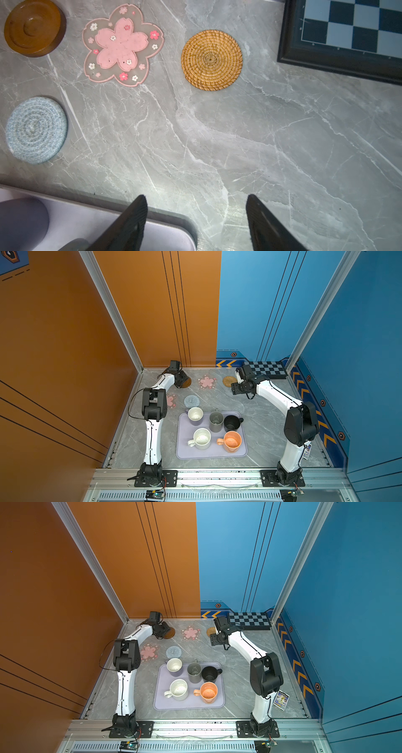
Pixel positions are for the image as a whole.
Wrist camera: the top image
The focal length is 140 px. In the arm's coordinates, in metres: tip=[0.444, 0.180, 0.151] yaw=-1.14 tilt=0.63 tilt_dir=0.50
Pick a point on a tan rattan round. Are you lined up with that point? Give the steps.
Tan rattan round: pixel (212, 60)
Going straight down, the gripper lands at: (199, 168)
Error right in the image ≈ 0.024 m
Error up in the image ≈ 0.172 m
Image right, in the arm's axes = (cos(yaw), sin(yaw)) = (cos(-1.14), sin(-1.14)) = (0.418, -0.909)
Image up, in the arm's axes = (-sin(yaw), cos(yaw)) = (0.909, 0.418)
Move = error right · image right + error up · image up = 0.024 · (0.418, -0.909) + 0.172 · (0.909, 0.418) = (0.166, 0.050) m
Target = tip + move = (0.444, 0.180) + (0.166, 0.050) = (0.610, 0.230) m
Distance to move = √(0.166² + 0.050²) = 0.173 m
Lined up (within 0.02 m)? 0.173 ≥ 0.02, so no
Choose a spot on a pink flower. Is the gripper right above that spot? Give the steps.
Pink flower: pixel (122, 44)
Going straight down, the gripper lands at: (199, 168)
Error right in the image ≈ -0.138 m
Error up in the image ≈ 0.208 m
Image right, in the arm's axes = (cos(yaw), sin(yaw)) = (cos(-1.14), sin(-1.14)) = (0.418, -0.909)
Image up, in the arm's axes = (-sin(yaw), cos(yaw)) = (0.909, 0.418)
Move = error right · image right + error up · image up = -0.138 · (0.418, -0.909) + 0.208 · (0.909, 0.418) = (0.131, 0.212) m
Target = tip + move = (0.444, 0.180) + (0.131, 0.212) = (0.575, 0.392) m
Distance to move = √(0.131² + 0.212²) = 0.249 m
Lined up (within 0.02 m)? 0.249 ≥ 0.02, so no
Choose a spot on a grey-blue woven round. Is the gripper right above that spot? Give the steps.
Grey-blue woven round: pixel (36, 130)
Going straight down, the gripper lands at: (199, 168)
Error right in the image ≈ -0.280 m
Error up in the image ≈ 0.061 m
Image right, in the arm's axes = (cos(yaw), sin(yaw)) = (cos(-1.14), sin(-1.14)) = (0.418, -0.909)
Image up, in the arm's axes = (-sin(yaw), cos(yaw)) = (0.909, 0.418)
Move = error right · image right + error up · image up = -0.280 · (0.418, -0.909) + 0.061 · (0.909, 0.418) = (-0.062, 0.280) m
Target = tip + move = (0.444, 0.180) + (-0.062, 0.280) = (0.382, 0.460) m
Distance to move = √((-0.062)² + 0.280²) = 0.287 m
Lined up (within 0.02 m)? 0.287 ≥ 0.02, so no
